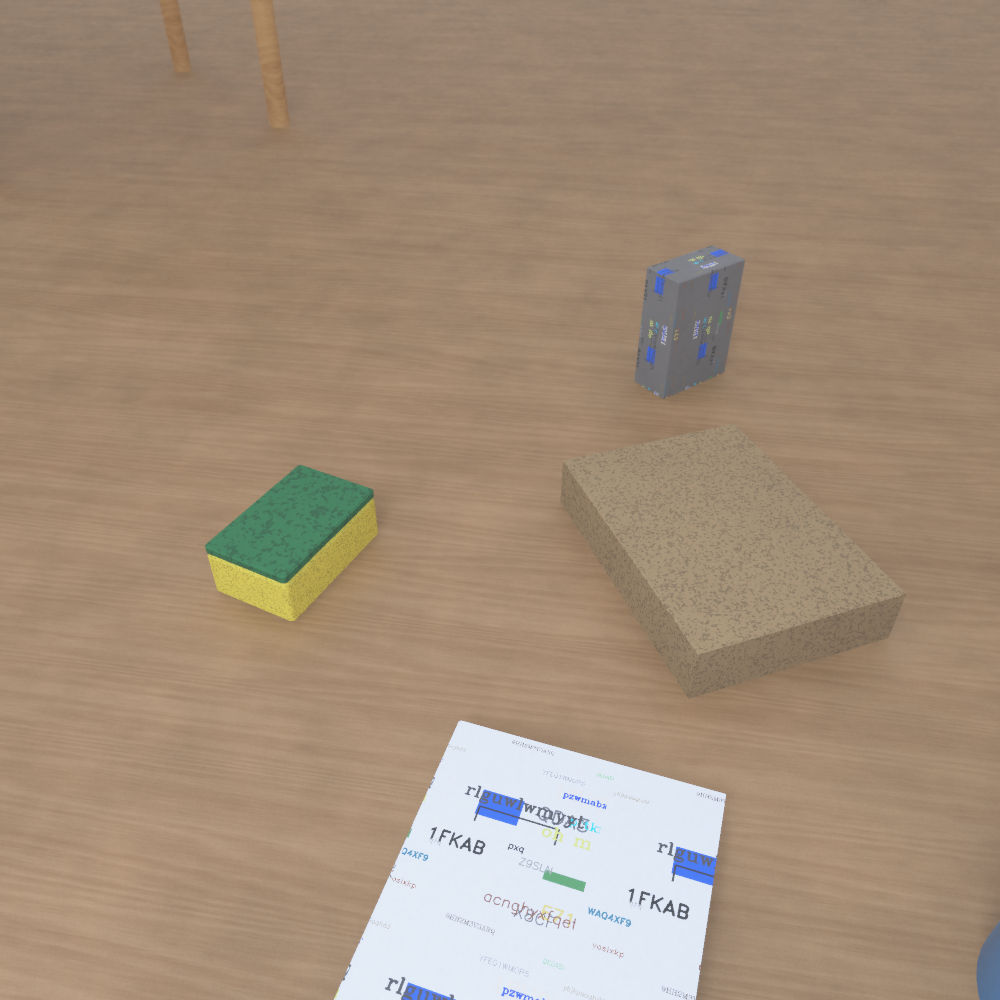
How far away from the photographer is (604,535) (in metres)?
0.504

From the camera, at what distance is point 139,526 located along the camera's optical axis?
548 mm

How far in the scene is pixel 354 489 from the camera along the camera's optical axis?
51.9cm

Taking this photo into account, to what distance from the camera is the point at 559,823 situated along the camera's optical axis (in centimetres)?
36.6

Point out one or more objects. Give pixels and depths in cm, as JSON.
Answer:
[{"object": "sponge", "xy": [293, 541], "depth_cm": 48.3}]

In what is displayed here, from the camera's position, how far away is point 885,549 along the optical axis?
0.531 metres

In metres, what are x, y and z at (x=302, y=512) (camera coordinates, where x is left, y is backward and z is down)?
(0.113, -0.502, 0.007)

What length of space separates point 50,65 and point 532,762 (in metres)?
1.584

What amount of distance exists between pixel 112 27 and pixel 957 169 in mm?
1562

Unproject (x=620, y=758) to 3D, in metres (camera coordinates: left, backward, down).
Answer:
(-0.057, -0.416, 0.123)

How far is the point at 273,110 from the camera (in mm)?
1190

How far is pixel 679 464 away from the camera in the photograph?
54.0 centimetres

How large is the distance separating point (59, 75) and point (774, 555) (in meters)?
1.475

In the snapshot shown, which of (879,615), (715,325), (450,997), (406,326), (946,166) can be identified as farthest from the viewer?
(946,166)

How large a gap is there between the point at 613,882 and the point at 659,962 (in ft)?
0.110

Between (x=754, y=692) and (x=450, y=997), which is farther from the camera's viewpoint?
(x=754, y=692)

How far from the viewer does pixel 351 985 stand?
1.037 feet

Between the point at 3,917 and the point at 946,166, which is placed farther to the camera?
the point at 946,166
